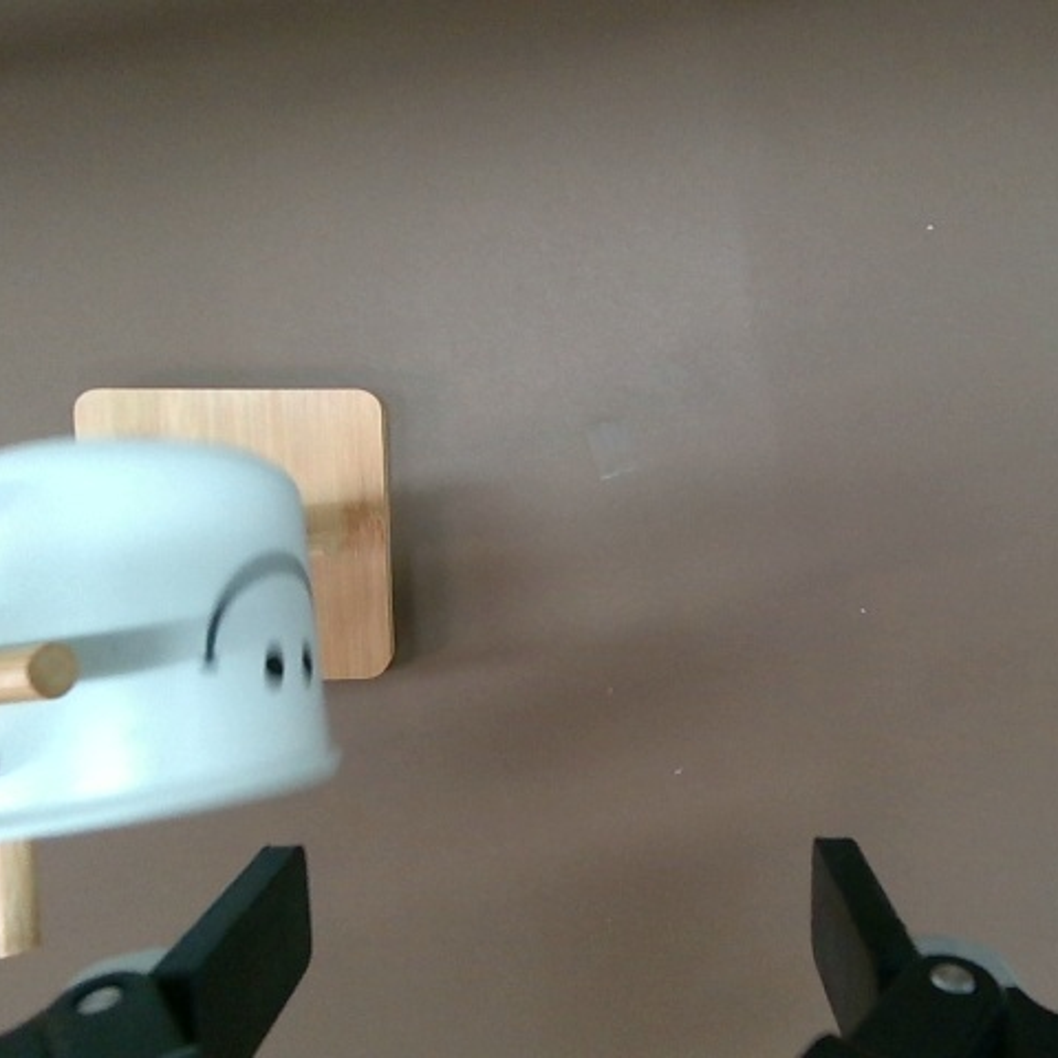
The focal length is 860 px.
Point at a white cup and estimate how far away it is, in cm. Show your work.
Pixel: (155, 556)
Edges: (75, 441), (128, 823)
Apparent size = √((128 − 75)² + (823 − 441)²) = 386 px
Real size ≈ 8.4 cm
Depth = focal length × real size ÷ apparent size = 860 × 8.4 ÷ 386 = 18.7 cm
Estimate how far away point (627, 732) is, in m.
0.499
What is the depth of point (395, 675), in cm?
48.6
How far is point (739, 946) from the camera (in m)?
0.521
